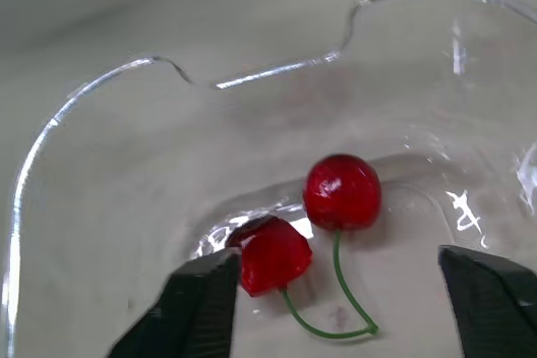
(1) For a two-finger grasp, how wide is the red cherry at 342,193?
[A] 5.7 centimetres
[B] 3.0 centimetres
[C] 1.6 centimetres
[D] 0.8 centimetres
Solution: B
